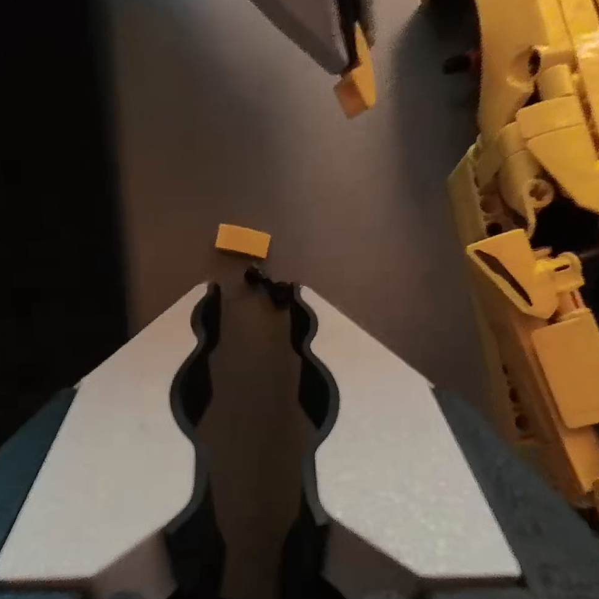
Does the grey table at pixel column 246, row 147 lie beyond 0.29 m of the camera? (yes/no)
No

